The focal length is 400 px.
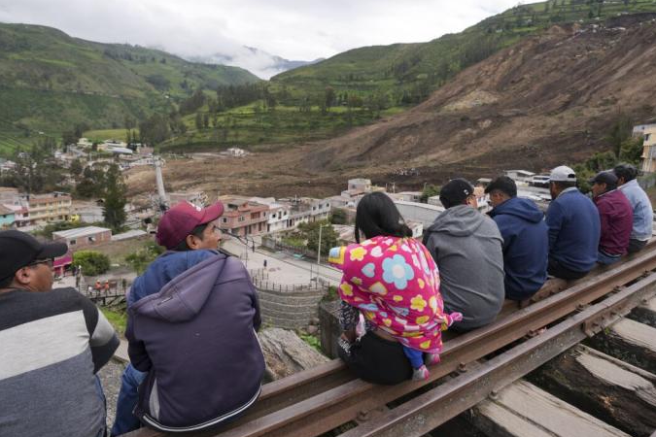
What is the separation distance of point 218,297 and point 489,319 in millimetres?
1884

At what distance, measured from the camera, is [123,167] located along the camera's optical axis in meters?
76.9

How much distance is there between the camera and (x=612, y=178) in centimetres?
425

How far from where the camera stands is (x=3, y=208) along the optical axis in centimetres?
4504

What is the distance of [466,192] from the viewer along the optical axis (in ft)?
9.59

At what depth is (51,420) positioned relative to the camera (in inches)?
68.2

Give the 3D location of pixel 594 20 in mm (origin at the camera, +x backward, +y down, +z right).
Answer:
(-72292, -37225, 50279)

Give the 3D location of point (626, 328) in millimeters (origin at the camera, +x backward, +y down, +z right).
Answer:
(-2962, 851, 2304)

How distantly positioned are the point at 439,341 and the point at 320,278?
2313 cm

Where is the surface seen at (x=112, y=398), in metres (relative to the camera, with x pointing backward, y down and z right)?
(-13.29, 5.65, -6.70)

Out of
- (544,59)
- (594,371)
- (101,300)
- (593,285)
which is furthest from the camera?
(544,59)

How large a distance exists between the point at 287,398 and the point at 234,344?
20.8 inches

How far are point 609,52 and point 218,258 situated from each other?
75.1 meters

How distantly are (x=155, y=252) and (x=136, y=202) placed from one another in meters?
22.3

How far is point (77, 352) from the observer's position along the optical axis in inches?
73.0

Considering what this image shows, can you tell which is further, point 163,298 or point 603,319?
point 603,319

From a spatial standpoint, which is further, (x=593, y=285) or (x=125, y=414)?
(x=593, y=285)

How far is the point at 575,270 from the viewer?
3698 mm

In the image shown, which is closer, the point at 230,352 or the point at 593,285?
the point at 230,352

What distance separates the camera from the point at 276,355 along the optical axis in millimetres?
3002

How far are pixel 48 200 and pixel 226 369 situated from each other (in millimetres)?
55052

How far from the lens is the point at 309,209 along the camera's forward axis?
126 ft

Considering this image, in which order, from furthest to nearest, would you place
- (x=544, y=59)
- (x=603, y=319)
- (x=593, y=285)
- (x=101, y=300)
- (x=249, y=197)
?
1. (x=544, y=59)
2. (x=249, y=197)
3. (x=101, y=300)
4. (x=593, y=285)
5. (x=603, y=319)
